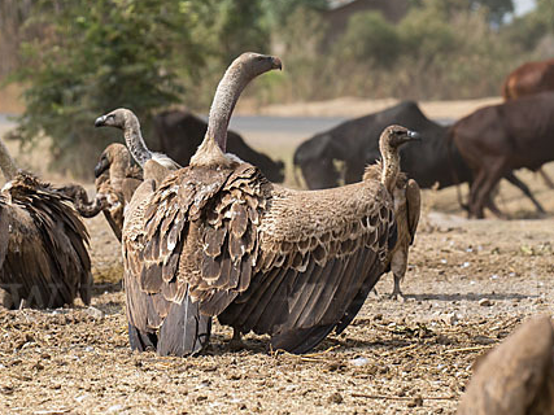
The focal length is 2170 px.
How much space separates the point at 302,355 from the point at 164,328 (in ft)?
2.19

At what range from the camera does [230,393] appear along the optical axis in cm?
904

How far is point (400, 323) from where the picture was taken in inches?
491

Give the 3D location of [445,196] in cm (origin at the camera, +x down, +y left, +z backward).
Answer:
(-17, -261, -3368)

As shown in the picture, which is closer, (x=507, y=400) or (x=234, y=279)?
(x=507, y=400)

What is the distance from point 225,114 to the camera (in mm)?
12274

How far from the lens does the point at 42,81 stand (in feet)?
97.1

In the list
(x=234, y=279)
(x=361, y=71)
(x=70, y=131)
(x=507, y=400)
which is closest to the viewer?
(x=507, y=400)

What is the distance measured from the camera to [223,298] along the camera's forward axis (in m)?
10.2

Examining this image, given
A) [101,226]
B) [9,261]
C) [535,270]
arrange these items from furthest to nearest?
[101,226] → [535,270] → [9,261]

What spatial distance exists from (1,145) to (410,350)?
6452 mm

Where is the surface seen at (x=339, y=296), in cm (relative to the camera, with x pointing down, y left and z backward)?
(42, -30, -1039)

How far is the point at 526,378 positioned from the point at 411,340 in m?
5.32

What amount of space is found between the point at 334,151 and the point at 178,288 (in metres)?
18.1

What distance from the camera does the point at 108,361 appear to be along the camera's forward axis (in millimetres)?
10329

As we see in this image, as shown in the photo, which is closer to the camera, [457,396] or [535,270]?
[457,396]

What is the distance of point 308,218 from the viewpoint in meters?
10.5

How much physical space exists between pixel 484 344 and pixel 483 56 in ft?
213

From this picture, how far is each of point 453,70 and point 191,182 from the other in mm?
61529

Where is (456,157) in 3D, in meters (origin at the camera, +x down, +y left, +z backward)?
(-0.67, -2.40, -29.20)

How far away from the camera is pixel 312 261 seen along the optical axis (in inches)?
410

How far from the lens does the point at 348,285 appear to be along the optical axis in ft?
34.2
